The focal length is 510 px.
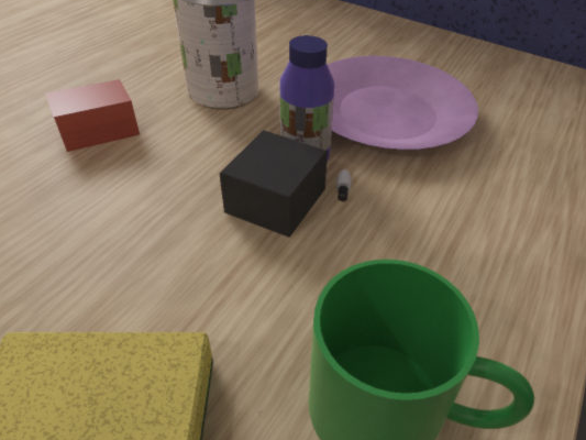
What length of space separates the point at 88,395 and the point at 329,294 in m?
0.136

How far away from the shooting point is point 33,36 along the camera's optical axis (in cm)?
62.9

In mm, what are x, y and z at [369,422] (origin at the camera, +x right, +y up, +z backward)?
(36, -94, -230)

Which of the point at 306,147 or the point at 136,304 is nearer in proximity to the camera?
the point at 136,304

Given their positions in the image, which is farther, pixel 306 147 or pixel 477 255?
pixel 306 147

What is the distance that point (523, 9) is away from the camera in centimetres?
60.9

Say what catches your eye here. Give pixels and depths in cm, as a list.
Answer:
- can [217,37]: 46.9 cm
- box [274,182]: 37.8 cm
- plug [343,185]: 42.5 cm
- bottle [307,94]: 40.5 cm

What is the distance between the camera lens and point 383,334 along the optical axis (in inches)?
12.26

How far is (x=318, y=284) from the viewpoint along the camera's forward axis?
362 millimetres

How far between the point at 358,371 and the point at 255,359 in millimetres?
65

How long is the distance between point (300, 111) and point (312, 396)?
234 mm

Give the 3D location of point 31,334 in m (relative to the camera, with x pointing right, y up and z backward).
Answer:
(-0.145, -0.065, -0.298)

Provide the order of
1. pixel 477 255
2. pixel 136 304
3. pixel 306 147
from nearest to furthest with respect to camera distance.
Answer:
pixel 136 304, pixel 477 255, pixel 306 147

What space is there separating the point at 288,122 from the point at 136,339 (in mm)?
218

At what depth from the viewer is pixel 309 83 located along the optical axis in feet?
1.319

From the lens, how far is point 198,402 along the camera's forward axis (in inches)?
10.66

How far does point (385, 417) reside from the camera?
223 millimetres

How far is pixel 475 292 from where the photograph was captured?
35.7cm
